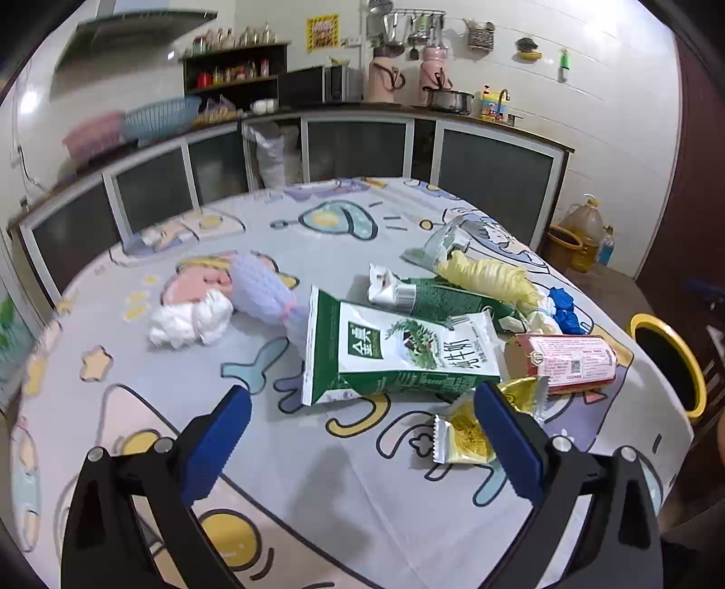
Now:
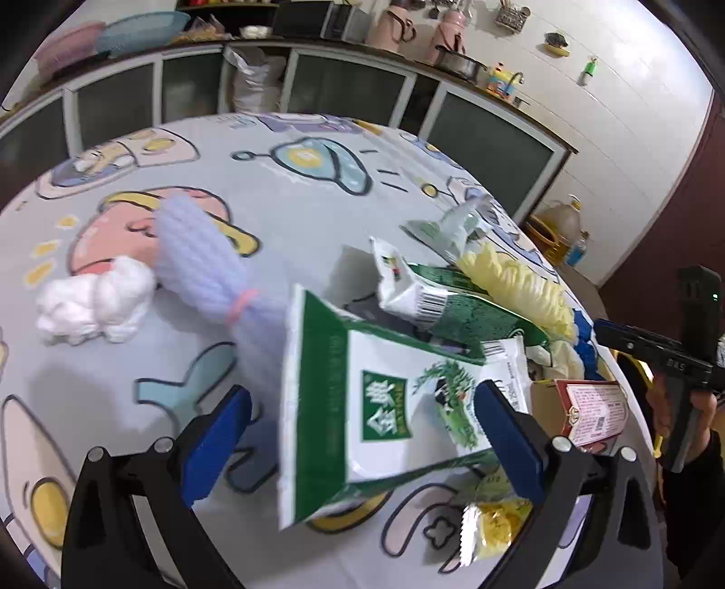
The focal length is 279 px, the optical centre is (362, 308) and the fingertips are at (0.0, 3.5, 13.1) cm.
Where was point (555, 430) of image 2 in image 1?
[523, 372]
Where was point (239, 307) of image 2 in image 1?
[287, 310]
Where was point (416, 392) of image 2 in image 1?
[388, 338]
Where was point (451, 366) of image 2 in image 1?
[411, 323]
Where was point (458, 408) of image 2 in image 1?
[426, 354]
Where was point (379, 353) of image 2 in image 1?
[360, 314]
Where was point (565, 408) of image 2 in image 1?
[525, 352]
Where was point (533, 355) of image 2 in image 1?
[505, 325]
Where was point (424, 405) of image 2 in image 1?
[395, 346]
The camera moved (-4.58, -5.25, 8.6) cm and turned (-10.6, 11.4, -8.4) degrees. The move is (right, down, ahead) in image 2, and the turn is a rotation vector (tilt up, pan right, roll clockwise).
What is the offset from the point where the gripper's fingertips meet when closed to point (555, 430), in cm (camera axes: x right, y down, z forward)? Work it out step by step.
Same point in image 1: (523, 372)
Lens distortion: too large to triangulate
Estimated depth ~ 14.0 cm
Right of the camera ~ 12.9 cm
Down from the camera ~ 8.2 cm
From the fingertips = (right, down, depth) - fingertips = (12.9, 8.2, 14.0) - (0.0, 3.5, 13.1) = (12.9, 4.7, 0.9) cm
Would closing now pinch that exact spot? no
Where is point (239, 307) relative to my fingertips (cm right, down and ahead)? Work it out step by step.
Same point in image 1: (287, 310)
Lens distortion: small
With the camera's turn undone = (287, 310) rotated by (10.6, -11.4, 8.4) degrees = (226, 239)
Shift in y = 239 - 307 = -68 px
Pixels from centre = 239 - 308 = -69 px
Depth = (focal length * move down - pixels from centre * move ahead) / shift = (279 * (-5.25) - (-69) * 8.6) / (-68) = (-1464.75 - (-593.4)) / (-68) = -871.35 / (-68) = 12.8 cm
Right of the camera ~ -6.0 cm
Down from the camera ~ -0.1 cm
From the fingertips = (right, down, depth) - fingertips = (-6.0, -0.1, 12.8) - (0.0, 3.5, 13.1) = (-6.0, -3.6, -0.3) cm
Would closing now pinch that exact spot? no
